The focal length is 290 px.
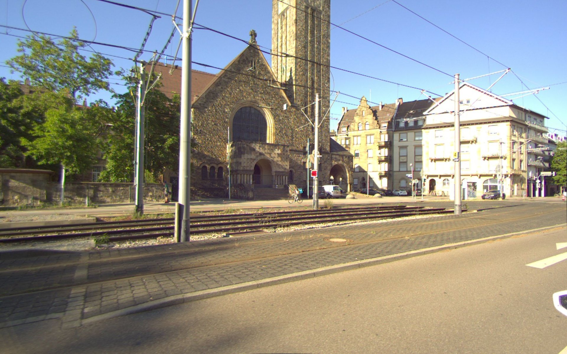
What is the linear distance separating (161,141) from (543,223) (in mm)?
27133

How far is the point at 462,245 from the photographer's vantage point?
7.09 meters

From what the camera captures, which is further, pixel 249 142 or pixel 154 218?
pixel 249 142

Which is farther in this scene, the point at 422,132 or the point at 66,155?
the point at 422,132

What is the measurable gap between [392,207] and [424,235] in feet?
40.6

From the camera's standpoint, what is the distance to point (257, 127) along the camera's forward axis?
41.1 meters

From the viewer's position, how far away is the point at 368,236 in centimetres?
815

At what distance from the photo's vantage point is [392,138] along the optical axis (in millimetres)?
72453

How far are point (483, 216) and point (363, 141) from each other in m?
64.1

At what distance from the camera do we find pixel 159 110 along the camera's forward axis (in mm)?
28434

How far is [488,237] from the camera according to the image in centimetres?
798

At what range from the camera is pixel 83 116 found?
22.8 meters

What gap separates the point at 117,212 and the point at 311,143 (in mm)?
33791

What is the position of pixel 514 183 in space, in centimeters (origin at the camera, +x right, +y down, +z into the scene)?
(4894, 100, 6228)

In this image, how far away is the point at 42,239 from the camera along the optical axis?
8.73 meters

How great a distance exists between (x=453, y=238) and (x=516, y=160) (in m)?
72.3

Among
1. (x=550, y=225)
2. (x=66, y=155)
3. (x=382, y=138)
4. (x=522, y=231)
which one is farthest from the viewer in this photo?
(x=382, y=138)

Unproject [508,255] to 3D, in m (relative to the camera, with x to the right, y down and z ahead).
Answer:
(4.85, 1.60, 6.34)

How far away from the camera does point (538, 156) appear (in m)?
72.3

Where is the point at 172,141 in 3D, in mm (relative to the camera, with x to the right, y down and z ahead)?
(-10479, -3317, 26876)

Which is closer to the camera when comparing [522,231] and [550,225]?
[522,231]

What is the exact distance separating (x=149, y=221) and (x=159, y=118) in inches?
700

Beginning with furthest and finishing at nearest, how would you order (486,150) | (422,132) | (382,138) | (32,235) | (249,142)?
(382,138) > (422,132) > (486,150) > (249,142) > (32,235)
